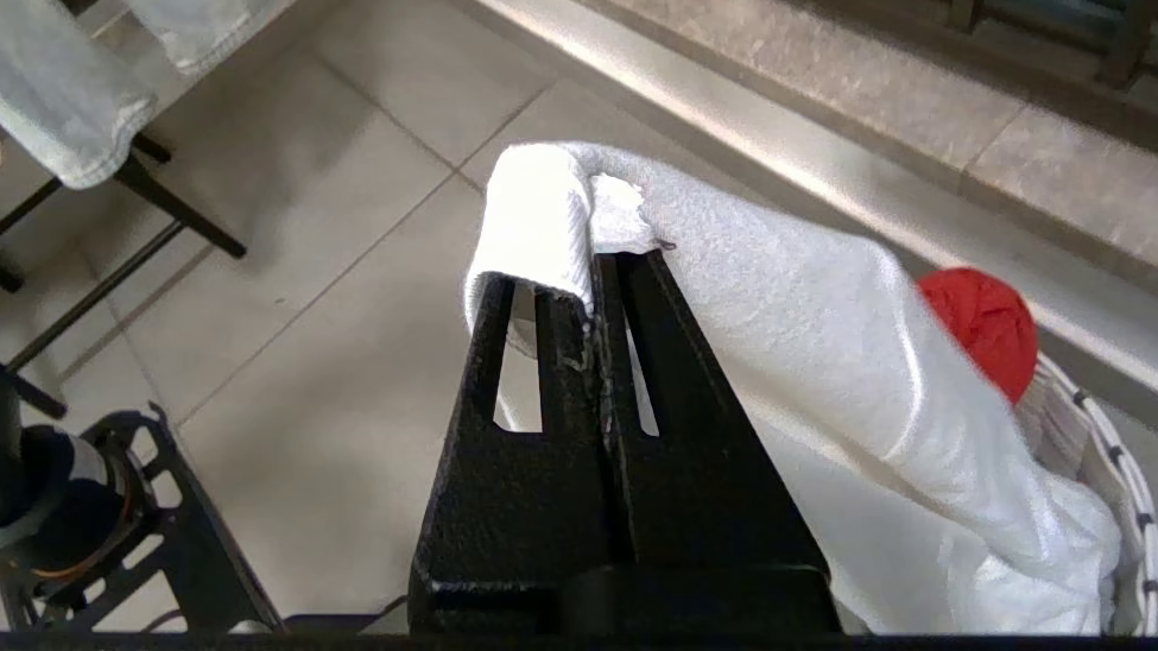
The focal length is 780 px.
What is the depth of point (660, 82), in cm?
109.3
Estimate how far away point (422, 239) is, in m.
1.23
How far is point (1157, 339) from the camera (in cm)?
68.4
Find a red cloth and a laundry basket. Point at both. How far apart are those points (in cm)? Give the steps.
Red cloth: pixel (979, 304), depth: about 51.4 cm
Laundry basket: pixel (1079, 450), depth: about 51.2 cm
Gap in the image plane: about 11.7 cm
Depth gap = 51.4 - 51.2 = 0.2 cm
Straight-line distance = sqrt(gap in the image plane^2 + depth gap^2) = sqrt(11.7^2 + 0.2^2) = 11.7 cm
